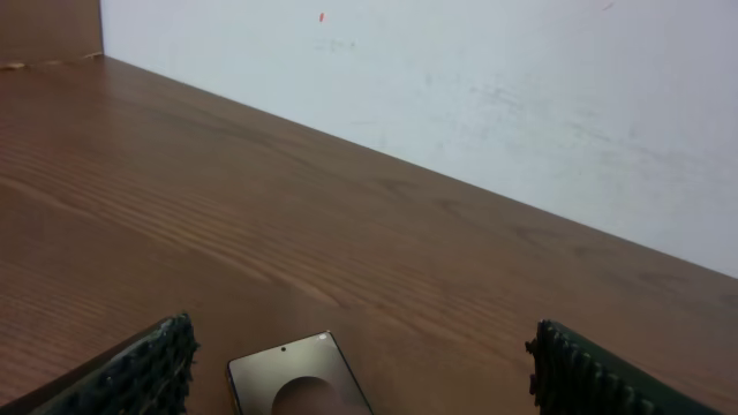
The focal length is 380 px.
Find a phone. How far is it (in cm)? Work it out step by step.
Pixel: (293, 379)
Edges: (227, 373), (352, 373)
Size in pixels = 352 - 227 = 125 px
Real size ≈ 8.1 cm
Distance = focal length × real size / size in pixels = 380 × 8.1 / 125 = 24.6 cm
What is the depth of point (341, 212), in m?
0.44
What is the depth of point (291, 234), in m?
0.38
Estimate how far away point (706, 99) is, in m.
0.50
